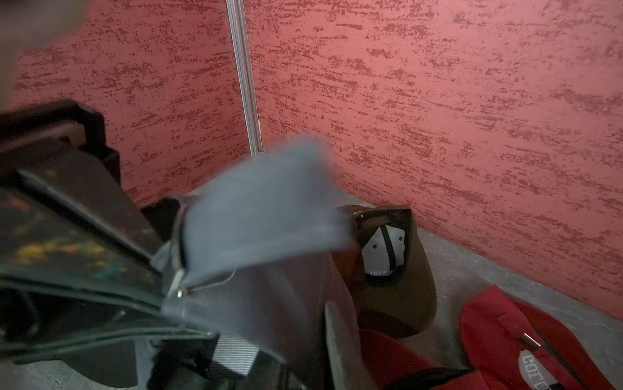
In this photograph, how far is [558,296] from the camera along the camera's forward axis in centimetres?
42.3

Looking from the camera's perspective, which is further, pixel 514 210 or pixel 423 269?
pixel 514 210

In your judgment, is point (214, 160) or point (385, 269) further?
point (214, 160)

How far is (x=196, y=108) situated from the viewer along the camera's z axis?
0.642m

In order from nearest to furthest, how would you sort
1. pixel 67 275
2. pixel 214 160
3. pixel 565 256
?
pixel 67 275
pixel 565 256
pixel 214 160

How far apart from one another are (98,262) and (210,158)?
28.83 inches

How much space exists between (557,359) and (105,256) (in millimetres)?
527

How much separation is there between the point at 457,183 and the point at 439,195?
0.048 meters

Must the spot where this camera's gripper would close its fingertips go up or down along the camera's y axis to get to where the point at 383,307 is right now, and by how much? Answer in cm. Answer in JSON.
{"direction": "down", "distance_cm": 14.3}

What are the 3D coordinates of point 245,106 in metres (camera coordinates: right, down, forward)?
(-0.216, -0.273, 0.757)

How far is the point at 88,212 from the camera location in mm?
73

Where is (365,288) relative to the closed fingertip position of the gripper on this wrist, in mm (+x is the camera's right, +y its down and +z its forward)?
(110, 122, 320)

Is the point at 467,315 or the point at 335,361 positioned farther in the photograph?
the point at 467,315

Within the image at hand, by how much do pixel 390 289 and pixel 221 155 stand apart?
651mm

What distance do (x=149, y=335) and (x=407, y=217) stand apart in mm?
414

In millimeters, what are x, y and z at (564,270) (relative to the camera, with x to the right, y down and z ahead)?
(477, 137, 406)

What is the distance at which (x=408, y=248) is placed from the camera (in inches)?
15.08

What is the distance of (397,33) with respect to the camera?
1.321 feet

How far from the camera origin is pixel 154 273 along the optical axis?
0.077m

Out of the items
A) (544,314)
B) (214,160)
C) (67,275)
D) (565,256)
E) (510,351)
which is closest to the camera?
(67,275)

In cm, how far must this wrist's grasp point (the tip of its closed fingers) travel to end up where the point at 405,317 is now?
35.1

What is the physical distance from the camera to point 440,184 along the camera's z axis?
48.0cm

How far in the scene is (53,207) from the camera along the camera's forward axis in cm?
7.2

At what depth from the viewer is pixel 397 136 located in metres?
0.490

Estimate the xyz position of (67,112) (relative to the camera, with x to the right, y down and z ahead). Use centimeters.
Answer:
(-10.6, -3.2, 9.6)

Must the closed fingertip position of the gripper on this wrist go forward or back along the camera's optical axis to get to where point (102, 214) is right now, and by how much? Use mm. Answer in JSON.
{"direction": "back", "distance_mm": 20}

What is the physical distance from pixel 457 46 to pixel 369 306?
0.437m
